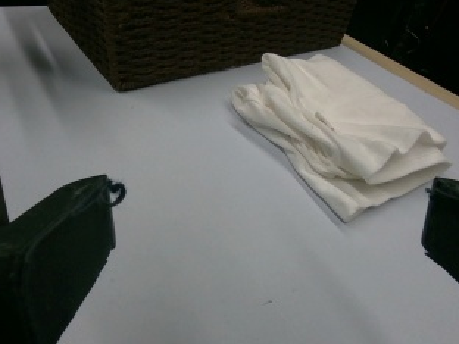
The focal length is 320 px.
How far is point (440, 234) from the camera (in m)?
0.078
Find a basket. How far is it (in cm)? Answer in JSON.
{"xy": [155, 37], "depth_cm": 32.4}
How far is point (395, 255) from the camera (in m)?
0.235
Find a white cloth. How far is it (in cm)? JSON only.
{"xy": [361, 147], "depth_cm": 25.7}
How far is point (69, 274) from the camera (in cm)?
6.5
